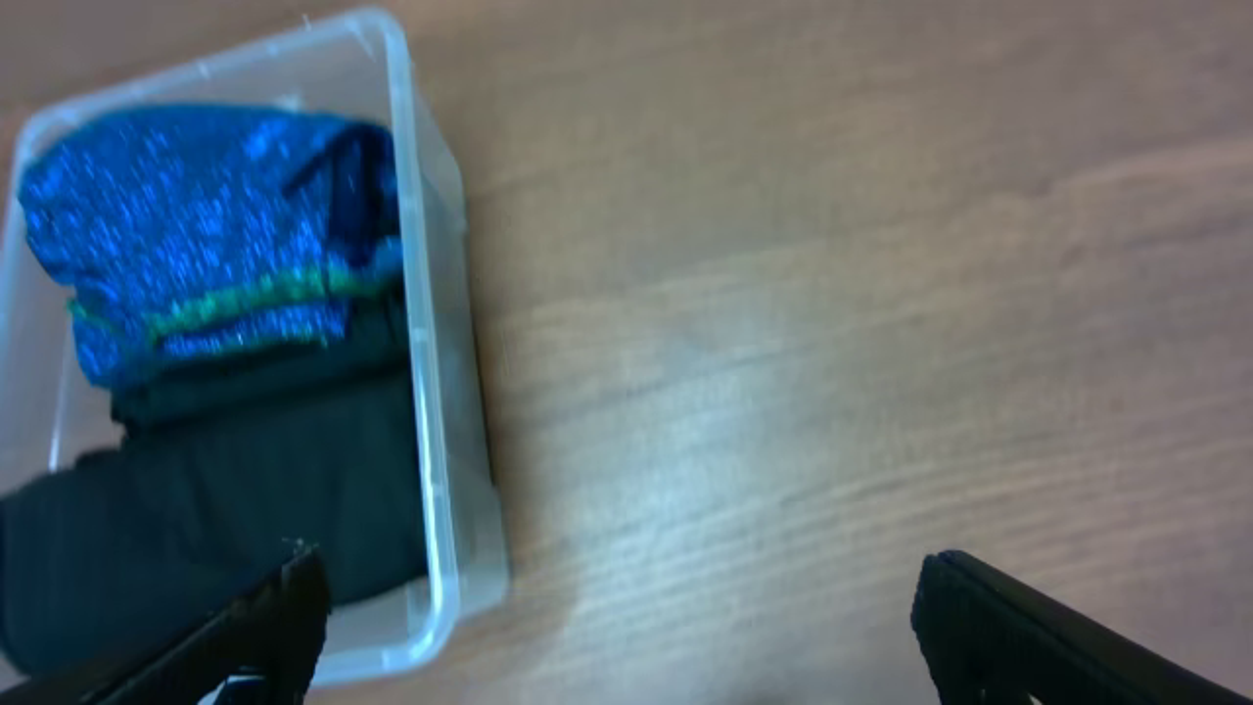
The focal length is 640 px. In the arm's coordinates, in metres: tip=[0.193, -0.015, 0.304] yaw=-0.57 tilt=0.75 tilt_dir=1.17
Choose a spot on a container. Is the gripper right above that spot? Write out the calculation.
Container: at (333, 67)
Where the gripper would land: (703, 558)
Gap right in the picture: about -0.232 m
Gap up in the picture: about 0.313 m
Picture right, in the arm's axes = (cos(yaw), sin(yaw)) = (cos(-0.57), sin(-0.57)) = (0.842, -0.540)
Picture up, in the arm's axes = (-sin(yaw), cos(yaw)) = (0.540, 0.842)
Move = gap right * picture right + gap up * picture up = -0.232 * (0.842, -0.540) + 0.313 * (0.540, 0.842) = (-0.026, 0.389) m
New position = tip + move = (0.193, -0.015) + (-0.026, 0.389) = (0.167, 0.374) m
Distance to move = sqrt((-0.026)^2 + 0.389^2) = 0.390 m
Lined up (within 0.02 m)? 0.390 >= 0.02, so no
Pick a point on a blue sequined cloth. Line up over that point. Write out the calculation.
Blue sequined cloth: at (210, 208)
Where the gripper would land: (703, 558)
Gap right in the picture: about -0.261 m
Gap up in the picture: about 0.184 m
Picture right, in the arm's axes = (cos(yaw), sin(yaw)) = (cos(-0.57), sin(-0.57)) = (0.842, -0.540)
Picture up, in the arm's axes = (-sin(yaw), cos(yaw)) = (0.540, 0.842)
Move = gap right * picture right + gap up * picture up = -0.261 * (0.842, -0.540) + 0.184 * (0.540, 0.842) = (-0.120, 0.296) m
New position = tip + move = (0.193, -0.015) + (-0.120, 0.296) = (0.073, 0.281) m
Distance to move = sqrt((-0.120)^2 + 0.296^2) = 0.319 m
Lined up to begin with (within 0.02 m)? 0.319 >= 0.02, so no
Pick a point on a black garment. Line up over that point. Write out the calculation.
Black garment: at (138, 529)
Where the gripper would land: (703, 558)
Gap right in the picture: about -0.291 m
Gap up in the picture: about 0.013 m
Picture right, in the arm's axes = (cos(yaw), sin(yaw)) = (cos(-0.57), sin(-0.57)) = (0.842, -0.540)
Picture up, in the arm's axes = (-sin(yaw), cos(yaw)) = (0.540, 0.842)
Move = gap right * picture right + gap up * picture up = -0.291 * (0.842, -0.540) + 0.013 * (0.540, 0.842) = (-0.238, 0.168) m
New position = tip + move = (0.193, -0.015) + (-0.238, 0.168) = (-0.045, 0.153) m
Distance to move = sqrt((-0.238)^2 + 0.168^2) = 0.291 m
Lined up to begin with (within 0.02 m)? 0.291 >= 0.02, so no
